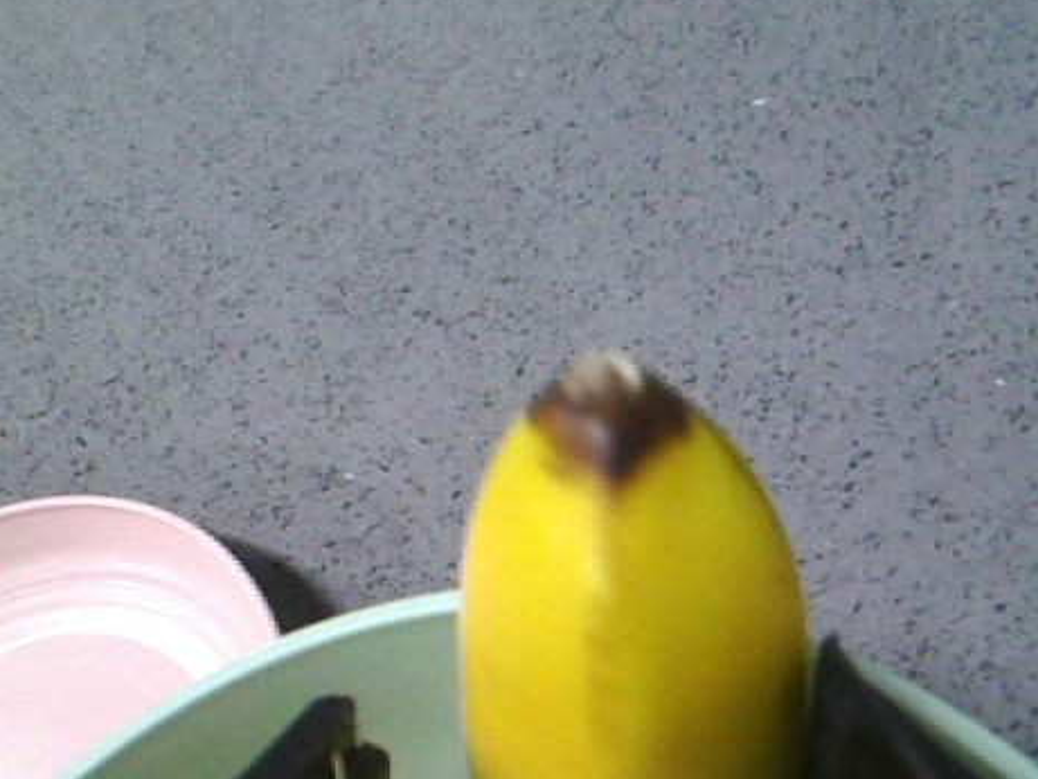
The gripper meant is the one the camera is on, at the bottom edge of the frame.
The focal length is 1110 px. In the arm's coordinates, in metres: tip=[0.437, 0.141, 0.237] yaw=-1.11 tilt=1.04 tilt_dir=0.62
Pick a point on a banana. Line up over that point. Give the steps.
Banana: at (631, 696)
Where the gripper would land: (595, 769)
Offset right in the image ≈ 0.007 m
Offset up in the image ≈ 0.002 m
Image right, in the arm's axes = (cos(yaw), sin(yaw)) = (cos(-1.11), sin(-1.11)) = (0.445, -0.896)
Image up, in the arm's axes = (-sin(yaw), cos(yaw)) = (0.896, 0.445)
Move = offset right × image right + offset up × image up = 0.007 × (0.445, -0.896) + 0.002 × (0.896, 0.445) = (0.005, -0.005) m
Goal = tip + move = (0.437, 0.141) + (0.005, -0.005) = (0.442, 0.136) m
Length of the move = √(0.005² + (-0.005)²) = 0.007 m
Lined up to begin with (within 0.02 m)? 0.007 < 0.02, so yes
